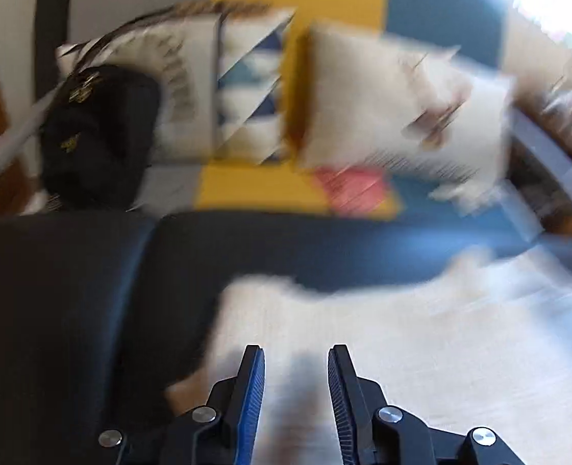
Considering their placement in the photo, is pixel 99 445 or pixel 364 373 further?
pixel 364 373

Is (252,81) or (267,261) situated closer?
(267,261)

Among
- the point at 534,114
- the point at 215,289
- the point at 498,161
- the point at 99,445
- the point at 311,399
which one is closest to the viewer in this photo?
the point at 99,445

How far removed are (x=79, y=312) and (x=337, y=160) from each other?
1.791 feet

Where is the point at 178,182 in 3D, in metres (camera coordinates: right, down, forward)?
(-0.207, -0.101, 0.580)

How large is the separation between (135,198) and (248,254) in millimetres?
397

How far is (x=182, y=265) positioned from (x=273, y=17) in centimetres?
52.7

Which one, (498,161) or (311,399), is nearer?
(311,399)

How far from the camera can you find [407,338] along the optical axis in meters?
0.147

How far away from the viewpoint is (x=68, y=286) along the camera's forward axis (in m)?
0.182

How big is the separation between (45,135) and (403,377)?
0.689 metres

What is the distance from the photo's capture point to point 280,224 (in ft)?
0.788

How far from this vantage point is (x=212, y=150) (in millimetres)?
597

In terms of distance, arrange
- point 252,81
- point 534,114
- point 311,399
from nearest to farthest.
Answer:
point 311,399, point 252,81, point 534,114

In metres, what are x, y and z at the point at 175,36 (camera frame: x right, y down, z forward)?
(-0.205, -0.374, 0.479)

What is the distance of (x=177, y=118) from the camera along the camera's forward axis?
0.545 meters

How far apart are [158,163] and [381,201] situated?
45.8 cm

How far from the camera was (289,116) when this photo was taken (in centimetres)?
65.5

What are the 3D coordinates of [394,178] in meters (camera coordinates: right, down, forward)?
(0.236, -0.122, 0.658)

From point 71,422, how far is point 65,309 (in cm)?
7.8

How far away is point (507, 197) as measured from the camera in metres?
0.731

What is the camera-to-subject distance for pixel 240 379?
90mm

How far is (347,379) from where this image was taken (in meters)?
0.090
